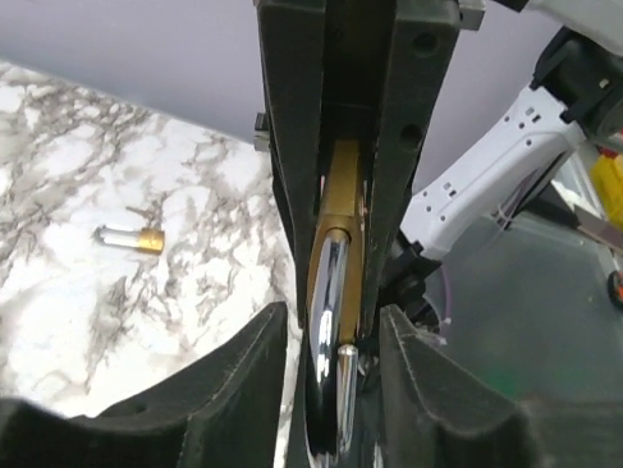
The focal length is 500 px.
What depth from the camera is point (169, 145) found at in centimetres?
72.6

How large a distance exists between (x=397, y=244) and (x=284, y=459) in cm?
24.4

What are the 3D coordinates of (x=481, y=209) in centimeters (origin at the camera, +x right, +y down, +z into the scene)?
(17.4, -2.6, 50.0)

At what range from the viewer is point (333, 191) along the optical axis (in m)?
0.180

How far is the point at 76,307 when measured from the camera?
20.68 inches

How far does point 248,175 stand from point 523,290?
0.459 meters

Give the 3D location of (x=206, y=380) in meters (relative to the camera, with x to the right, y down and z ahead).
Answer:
(-0.019, 0.026, 0.091)

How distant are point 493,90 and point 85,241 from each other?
583 mm

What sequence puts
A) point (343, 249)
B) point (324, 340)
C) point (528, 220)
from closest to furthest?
point (324, 340)
point (343, 249)
point (528, 220)

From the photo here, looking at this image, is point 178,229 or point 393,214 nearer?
point 393,214

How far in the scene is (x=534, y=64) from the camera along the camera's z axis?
0.688 meters

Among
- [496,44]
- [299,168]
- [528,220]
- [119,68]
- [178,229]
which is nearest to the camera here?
[299,168]

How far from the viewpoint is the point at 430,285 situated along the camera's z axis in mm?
703

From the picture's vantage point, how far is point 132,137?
71.3 centimetres

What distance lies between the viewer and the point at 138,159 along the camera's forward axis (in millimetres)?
690

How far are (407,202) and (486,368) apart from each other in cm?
51.8

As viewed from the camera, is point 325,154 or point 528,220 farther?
point 528,220

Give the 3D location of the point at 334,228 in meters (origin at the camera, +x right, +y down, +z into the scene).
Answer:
(0.008, -0.002, 0.165)

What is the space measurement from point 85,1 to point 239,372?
2.485 ft

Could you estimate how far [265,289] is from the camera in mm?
613

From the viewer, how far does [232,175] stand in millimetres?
726

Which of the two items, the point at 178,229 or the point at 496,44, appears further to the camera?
the point at 496,44

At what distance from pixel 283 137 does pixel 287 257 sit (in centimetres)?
48.1
